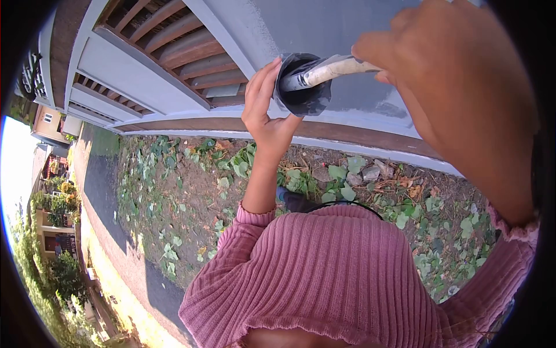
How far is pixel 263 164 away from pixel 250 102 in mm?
96

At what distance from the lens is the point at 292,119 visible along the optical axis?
21.4cm

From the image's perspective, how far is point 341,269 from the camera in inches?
6.65

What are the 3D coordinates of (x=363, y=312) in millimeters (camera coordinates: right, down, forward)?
(83, 127, 111)

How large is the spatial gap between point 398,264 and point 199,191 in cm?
165.3

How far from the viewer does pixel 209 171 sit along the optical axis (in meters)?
1.549

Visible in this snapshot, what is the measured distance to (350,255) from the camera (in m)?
0.186

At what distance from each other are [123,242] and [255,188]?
10.220ft

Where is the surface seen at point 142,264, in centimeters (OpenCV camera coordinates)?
(-182.9, 123.9, 174.5)

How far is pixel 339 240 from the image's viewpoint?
8.22 inches

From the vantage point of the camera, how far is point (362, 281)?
0.148 metres

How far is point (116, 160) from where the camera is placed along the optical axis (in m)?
2.264

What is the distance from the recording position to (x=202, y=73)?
603 mm

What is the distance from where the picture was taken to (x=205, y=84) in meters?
0.696

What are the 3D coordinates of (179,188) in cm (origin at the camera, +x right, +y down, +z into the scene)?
(-97.2, 13.8, 166.4)
